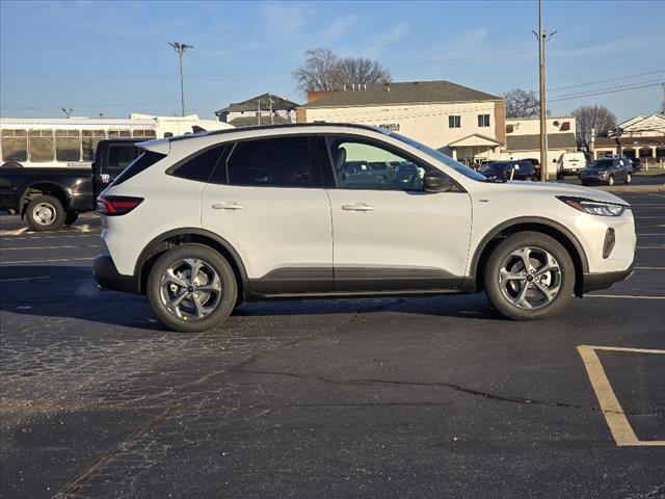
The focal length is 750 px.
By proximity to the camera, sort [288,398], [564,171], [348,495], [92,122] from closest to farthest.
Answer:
[348,495] → [288,398] → [92,122] → [564,171]

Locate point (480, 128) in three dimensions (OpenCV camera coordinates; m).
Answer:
(14.35, -11.73, 73.12)

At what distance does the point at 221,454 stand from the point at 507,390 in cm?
192

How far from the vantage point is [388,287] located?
21.7ft

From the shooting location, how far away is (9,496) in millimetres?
3805

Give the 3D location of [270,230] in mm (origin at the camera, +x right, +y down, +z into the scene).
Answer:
(-540, -168, 6586)

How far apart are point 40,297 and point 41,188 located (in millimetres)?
10305

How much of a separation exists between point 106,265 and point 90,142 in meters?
19.2

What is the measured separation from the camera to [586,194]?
6637 mm

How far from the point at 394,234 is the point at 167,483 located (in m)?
3.33

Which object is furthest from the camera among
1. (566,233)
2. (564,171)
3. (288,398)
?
(564,171)

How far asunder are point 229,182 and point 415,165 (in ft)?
5.44

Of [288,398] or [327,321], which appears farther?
[327,321]

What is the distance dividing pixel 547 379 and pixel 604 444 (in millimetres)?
1100

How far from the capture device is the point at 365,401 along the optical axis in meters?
4.80

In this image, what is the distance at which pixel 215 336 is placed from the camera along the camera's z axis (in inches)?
266

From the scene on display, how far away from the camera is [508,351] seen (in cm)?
576

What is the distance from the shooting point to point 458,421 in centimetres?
439

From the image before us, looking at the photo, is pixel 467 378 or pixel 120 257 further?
pixel 120 257

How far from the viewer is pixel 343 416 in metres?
4.57

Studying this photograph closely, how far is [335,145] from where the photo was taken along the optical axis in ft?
22.1

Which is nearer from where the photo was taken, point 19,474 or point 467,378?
point 19,474

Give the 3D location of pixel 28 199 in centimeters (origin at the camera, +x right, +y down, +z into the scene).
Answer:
(-744, -123, 1847)
